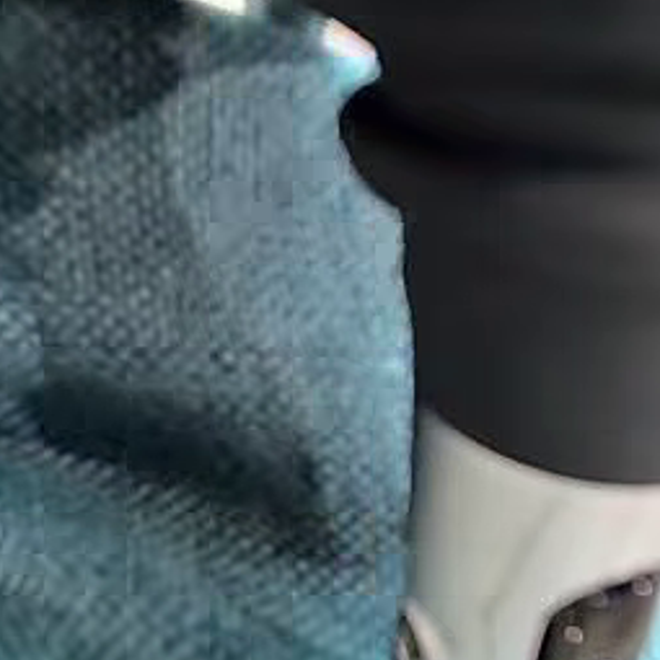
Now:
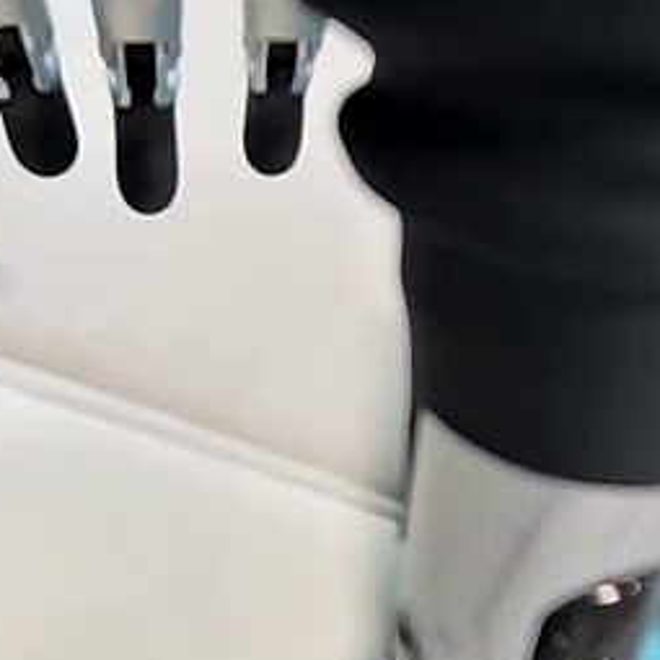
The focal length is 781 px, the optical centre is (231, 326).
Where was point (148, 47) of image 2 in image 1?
moved
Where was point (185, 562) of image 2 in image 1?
out of view
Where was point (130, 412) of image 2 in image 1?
out of view
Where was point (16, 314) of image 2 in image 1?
out of view
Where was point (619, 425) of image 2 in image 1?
on the gripper
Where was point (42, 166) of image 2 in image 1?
moved
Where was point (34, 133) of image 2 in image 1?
moved
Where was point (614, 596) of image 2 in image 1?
on the gripper
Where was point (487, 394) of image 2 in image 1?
on the gripper
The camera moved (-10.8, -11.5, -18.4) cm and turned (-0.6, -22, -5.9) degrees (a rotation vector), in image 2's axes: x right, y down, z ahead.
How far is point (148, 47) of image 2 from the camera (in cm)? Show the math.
In image 1: it moved, so can't triangulate
Depth by eye ≈ 14.0 cm
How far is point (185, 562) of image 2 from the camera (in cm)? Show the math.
In image 1: out of view, so can't triangulate
Depth by eye ≈ 25.4 cm
